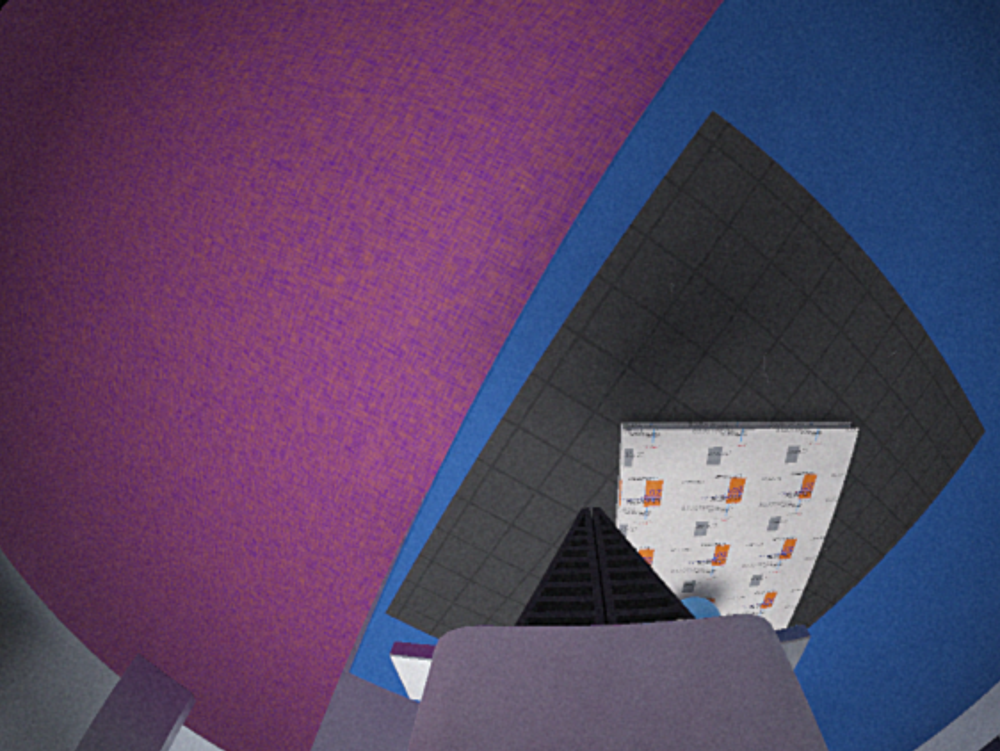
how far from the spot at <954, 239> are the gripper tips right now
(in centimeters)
28.4
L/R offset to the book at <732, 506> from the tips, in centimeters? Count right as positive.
+8.9
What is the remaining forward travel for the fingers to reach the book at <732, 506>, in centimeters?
4.9
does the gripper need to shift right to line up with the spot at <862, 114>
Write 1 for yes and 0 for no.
1
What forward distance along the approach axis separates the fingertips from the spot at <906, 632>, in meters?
0.064
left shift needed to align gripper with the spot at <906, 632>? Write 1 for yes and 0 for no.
0
